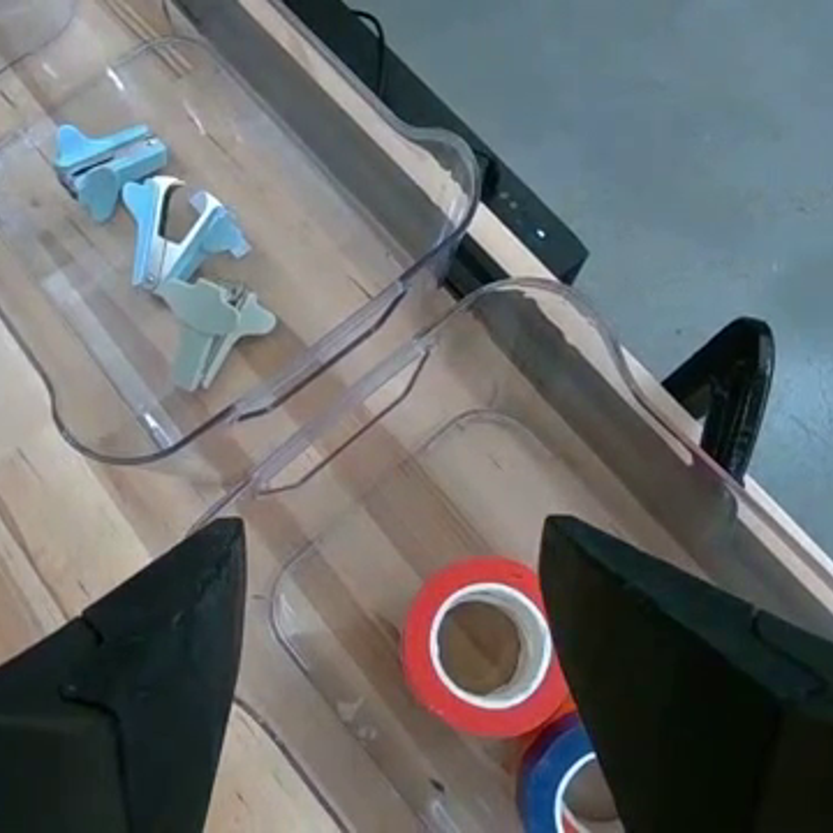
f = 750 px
- If a tool sits on the left side of the blue roll at (558, 753) in the camera's view and pushes it sideways, will the blue roll at (558, 753) move away from the gripper?
- yes
- In the camera image, with column numbers increasing rightward, does the red tape roll at (507, 713) have a smaller or larger column number than the gripper?
- larger
